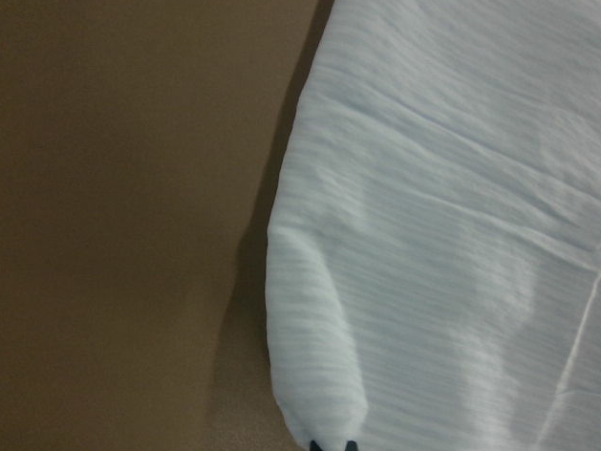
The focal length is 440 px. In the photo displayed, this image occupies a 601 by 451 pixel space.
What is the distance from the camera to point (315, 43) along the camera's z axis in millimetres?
177

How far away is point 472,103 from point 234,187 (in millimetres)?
109

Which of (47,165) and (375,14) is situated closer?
(47,165)

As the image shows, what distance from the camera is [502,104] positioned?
196 millimetres

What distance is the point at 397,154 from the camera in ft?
0.61

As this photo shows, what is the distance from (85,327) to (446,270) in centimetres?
14.6

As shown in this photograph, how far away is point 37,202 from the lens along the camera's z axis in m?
0.16

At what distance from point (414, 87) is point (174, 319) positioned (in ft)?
0.44

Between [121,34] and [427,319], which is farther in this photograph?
[427,319]

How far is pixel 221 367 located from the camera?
174 millimetres

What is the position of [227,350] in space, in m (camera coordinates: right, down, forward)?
(-0.028, 0.049, 0.174)

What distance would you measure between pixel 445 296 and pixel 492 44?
11.2 cm

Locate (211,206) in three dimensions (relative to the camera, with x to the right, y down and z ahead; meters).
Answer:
(-0.034, -0.007, 0.170)

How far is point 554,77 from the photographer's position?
201mm

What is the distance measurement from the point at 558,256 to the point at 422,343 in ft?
0.26

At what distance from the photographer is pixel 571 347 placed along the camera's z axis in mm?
211

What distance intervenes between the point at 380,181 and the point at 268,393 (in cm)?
9.8

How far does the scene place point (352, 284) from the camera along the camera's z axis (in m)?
0.18

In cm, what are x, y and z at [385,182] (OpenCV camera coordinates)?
(3.5, -1.8, 18.4)

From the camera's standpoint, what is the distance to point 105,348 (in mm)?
164

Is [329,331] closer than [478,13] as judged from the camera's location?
Yes
